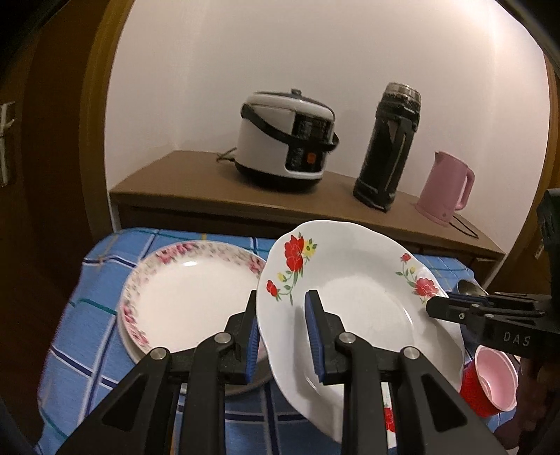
Input: Distance from camera to the pink-rimmed floral plate seen at 189,298: does it exceed 0.45 m?
Output: No.
Input: nearer the camera? the surface at 315,155 or the surface at 114,301
Reply in plain English.
Output: The surface at 114,301, it seems.
Input: How far apart are the pink-rimmed floral plate seen at 189,298 and the surface at 126,273 in real space, point to point in m? Reply in plain English.
Output: Roughly 0.095 m.
Input: Find the depth of the surface at 249,390. Use m. Reply in plain English.
Output: I'd estimate 0.151 m.
Input: Distance between the surface at 296,102 and the surface at 315,155 please
Use m. Reply in plain English.
Output: My estimate is 0.119 m.
Input: What's the depth of the surface at 126,273 in this frame in m? Reply in plain English.
Output: 0.219 m or so.
Input: Estimate the camera's range to the surface at 214,105. Use m. Reply in plain English.
Output: Roughly 0.580 m from the viewpoint.
Input: What's the depth of the surface at 296,102 in this frame in m? Reply in plain English.
Output: Roughly 0.338 m from the viewpoint.
